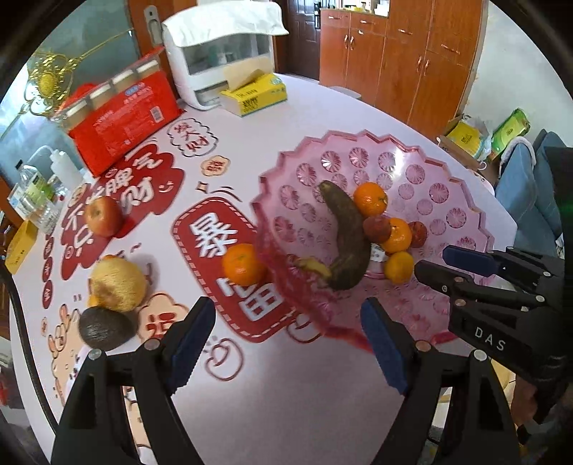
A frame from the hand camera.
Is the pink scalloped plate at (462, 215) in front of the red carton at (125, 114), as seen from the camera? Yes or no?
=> Yes.
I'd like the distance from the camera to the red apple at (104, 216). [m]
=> It's 0.250 meters away.
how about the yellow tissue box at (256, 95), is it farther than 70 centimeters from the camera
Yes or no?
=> No.
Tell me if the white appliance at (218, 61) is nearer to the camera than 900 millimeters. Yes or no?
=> Yes.
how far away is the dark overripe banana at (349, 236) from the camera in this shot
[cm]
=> I'd estimate 22.1 centimeters.
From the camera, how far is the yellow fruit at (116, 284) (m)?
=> Close to 0.177 meters.
